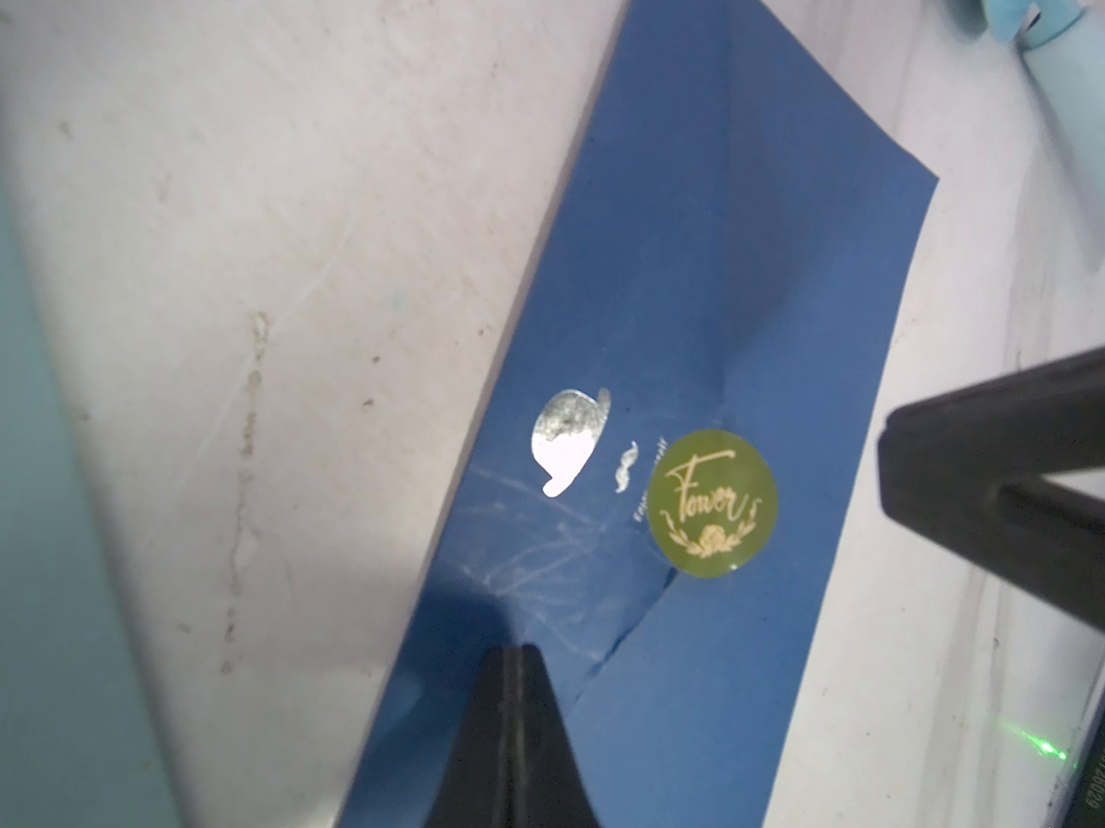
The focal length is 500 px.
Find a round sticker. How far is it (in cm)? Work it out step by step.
Location: (712, 493)
Edges: (669, 446), (751, 557)
Size in the image = sqrt((751 - 669)^2 + (557 - 446)^2) = 138 px
Actual size: about 3.1 cm
Depth = focal length * actual size / size in the image = 500 * 3.1 / 138 = 11.2 cm
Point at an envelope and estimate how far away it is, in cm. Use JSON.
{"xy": [721, 275], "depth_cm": 12.0}
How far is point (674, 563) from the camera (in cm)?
11.7
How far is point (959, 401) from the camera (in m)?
0.077
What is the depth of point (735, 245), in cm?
12.2
